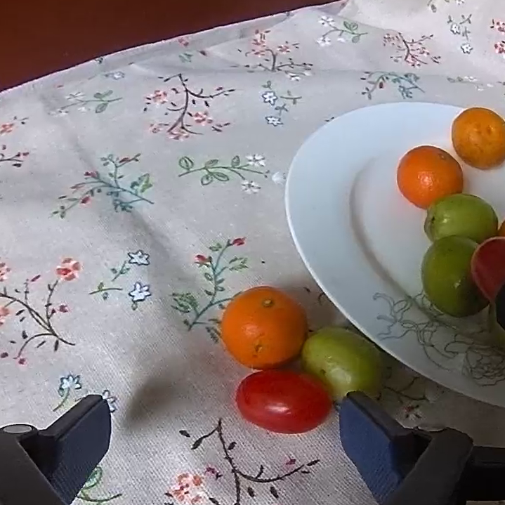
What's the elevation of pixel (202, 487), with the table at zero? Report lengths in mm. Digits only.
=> 0
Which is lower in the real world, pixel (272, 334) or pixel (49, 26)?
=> pixel (272, 334)
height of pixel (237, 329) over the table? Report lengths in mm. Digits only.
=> 18
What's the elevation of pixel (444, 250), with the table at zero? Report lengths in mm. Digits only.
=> 27
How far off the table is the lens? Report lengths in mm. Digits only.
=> 166
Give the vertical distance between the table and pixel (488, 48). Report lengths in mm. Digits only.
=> 19
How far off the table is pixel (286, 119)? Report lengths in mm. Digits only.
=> 0
